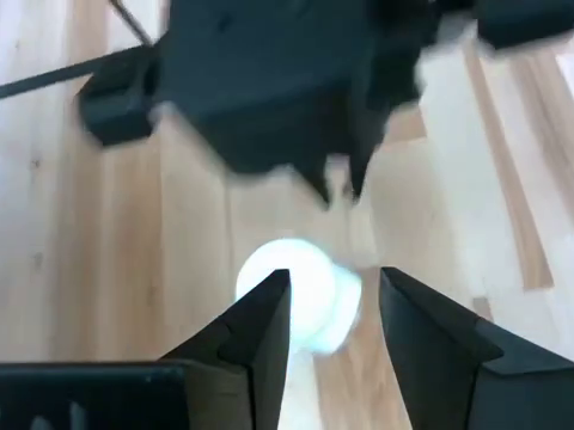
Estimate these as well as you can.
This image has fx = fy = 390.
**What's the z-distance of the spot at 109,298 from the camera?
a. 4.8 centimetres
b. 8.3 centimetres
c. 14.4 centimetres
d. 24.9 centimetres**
d. 24.9 centimetres

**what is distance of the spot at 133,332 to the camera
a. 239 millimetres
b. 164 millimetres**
a. 239 millimetres

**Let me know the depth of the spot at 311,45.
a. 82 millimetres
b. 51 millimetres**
a. 82 millimetres

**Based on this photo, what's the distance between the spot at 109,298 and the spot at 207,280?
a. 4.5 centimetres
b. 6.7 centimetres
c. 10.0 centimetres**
b. 6.7 centimetres

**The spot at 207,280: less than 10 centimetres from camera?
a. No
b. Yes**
a. No

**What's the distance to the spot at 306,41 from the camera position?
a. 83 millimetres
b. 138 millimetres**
a. 83 millimetres

